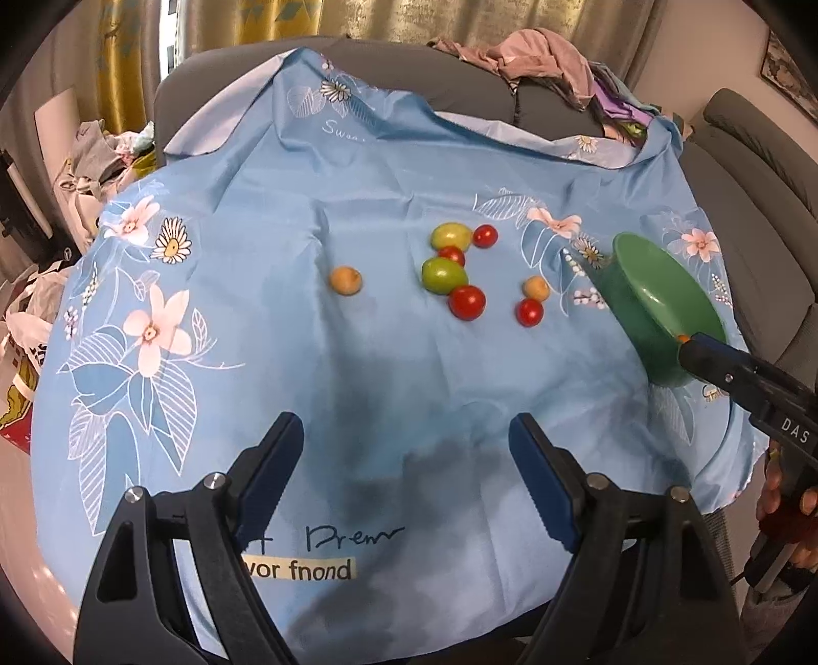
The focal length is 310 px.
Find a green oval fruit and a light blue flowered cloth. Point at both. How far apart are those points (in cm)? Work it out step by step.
Green oval fruit: at (441, 275), depth ~ 27.4 cm
Light blue flowered cloth: at (203, 319), depth ~ 22.4 cm
Offset across the image ~ 20.7 cm
Depth offset = 27.4 - 22.4 = 5.0 cm
Distance = sqrt(offset across the image**2 + depth offset**2) = sqrt(20.7**2 + 5.0**2) = 21.3 cm
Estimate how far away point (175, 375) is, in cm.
19.2
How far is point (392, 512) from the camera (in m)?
0.153
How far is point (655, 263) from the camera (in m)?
0.335
